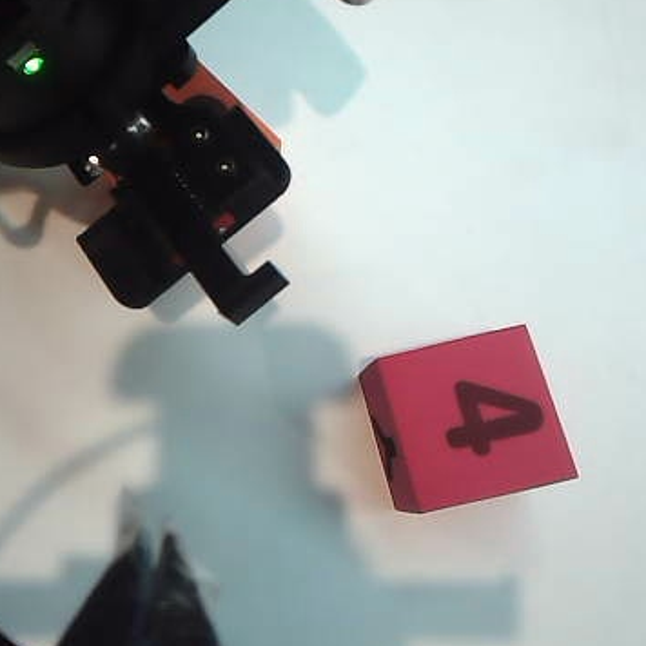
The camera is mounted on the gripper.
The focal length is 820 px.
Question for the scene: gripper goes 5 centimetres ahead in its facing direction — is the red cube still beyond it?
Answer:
Yes
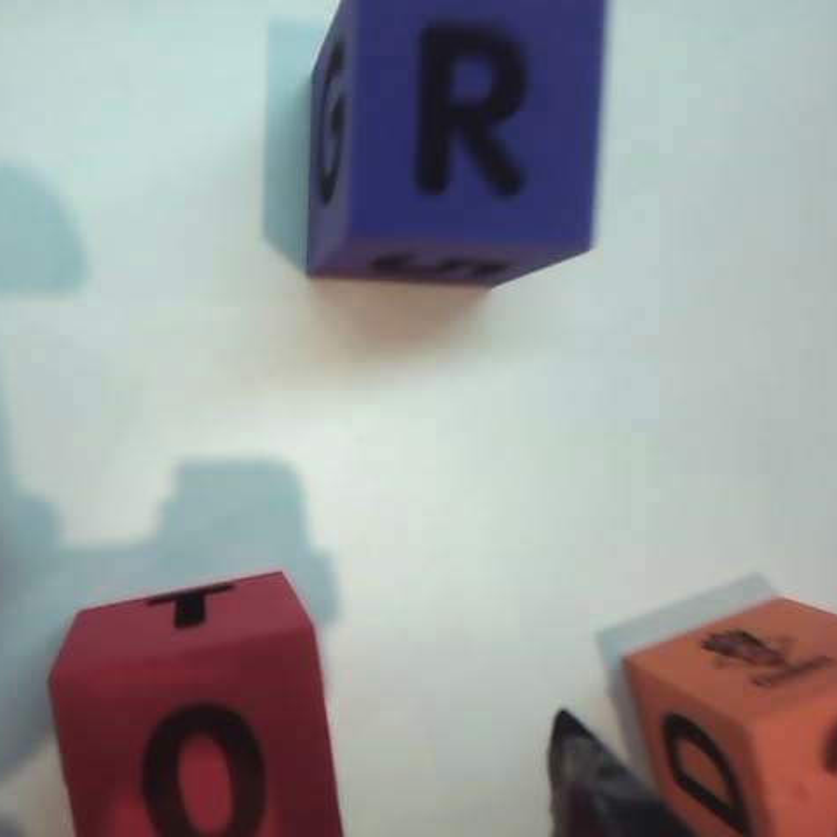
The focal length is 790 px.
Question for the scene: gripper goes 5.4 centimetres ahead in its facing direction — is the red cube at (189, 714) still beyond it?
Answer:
No
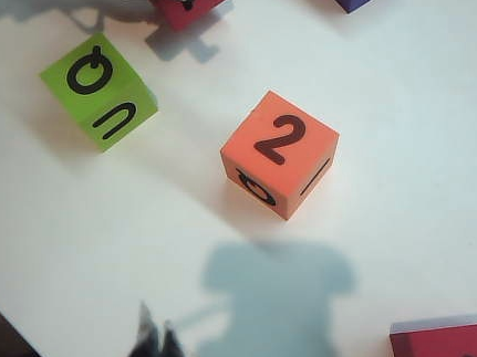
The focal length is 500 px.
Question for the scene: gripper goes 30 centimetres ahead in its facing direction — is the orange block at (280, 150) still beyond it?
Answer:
No
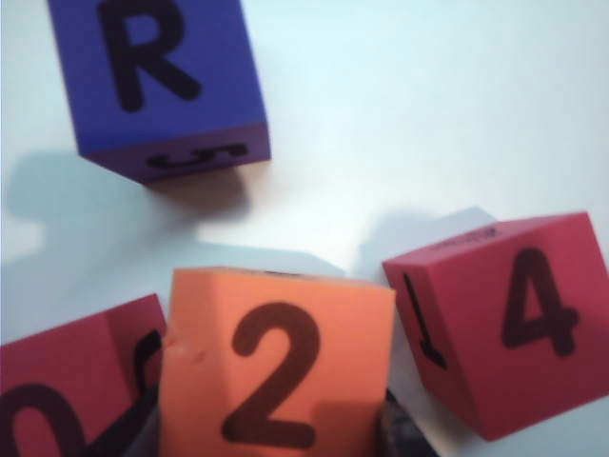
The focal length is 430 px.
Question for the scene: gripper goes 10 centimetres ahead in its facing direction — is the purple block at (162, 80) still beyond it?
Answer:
No
